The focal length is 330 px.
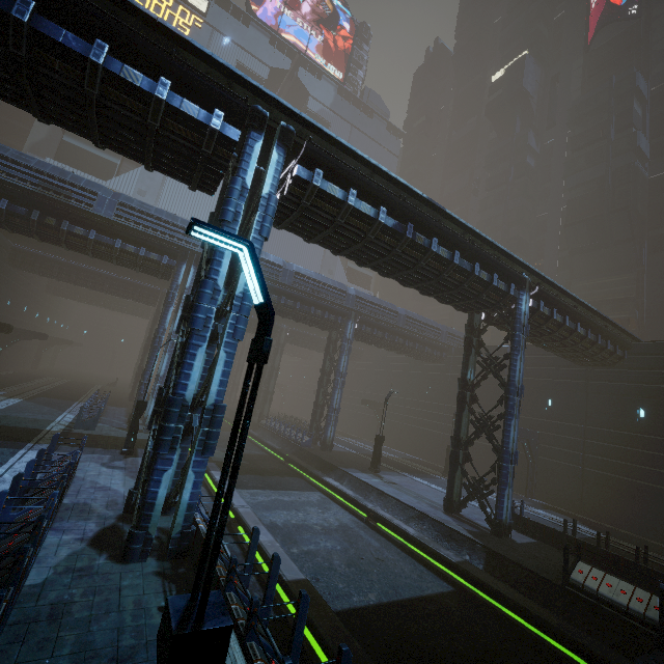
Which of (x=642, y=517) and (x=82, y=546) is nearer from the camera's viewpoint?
(x=82, y=546)

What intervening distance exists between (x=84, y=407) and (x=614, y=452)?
33185 millimetres

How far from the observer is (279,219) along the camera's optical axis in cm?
1184

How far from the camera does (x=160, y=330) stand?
2123 cm

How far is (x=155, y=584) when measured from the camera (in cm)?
684

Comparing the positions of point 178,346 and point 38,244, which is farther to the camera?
point 38,244

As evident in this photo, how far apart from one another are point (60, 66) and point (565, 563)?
19.5m

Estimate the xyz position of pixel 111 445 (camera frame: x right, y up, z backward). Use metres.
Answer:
(-10.86, -5.60, -16.36)

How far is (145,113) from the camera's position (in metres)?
8.33

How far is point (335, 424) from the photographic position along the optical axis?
90.8 ft

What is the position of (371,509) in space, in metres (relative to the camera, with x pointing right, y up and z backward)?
(1.90, -8.46, -15.79)

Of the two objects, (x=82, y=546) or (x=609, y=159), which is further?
(x=609, y=159)

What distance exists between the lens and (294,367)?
218 ft

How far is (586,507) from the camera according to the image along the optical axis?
2236 centimetres

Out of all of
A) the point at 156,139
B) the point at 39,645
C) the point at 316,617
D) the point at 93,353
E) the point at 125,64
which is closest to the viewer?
the point at 39,645

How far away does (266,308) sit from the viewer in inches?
123

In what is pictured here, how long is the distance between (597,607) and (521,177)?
174 ft

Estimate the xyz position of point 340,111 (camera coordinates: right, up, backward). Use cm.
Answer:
(163, 4074, -6134)

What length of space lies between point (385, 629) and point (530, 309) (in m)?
15.0

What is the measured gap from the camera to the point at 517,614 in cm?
999

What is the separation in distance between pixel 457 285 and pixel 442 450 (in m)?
23.5

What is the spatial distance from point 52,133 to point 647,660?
63.7 metres

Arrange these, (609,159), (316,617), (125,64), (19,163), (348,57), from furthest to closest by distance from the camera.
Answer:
(348,57) → (609,159) → (19,163) → (125,64) → (316,617)
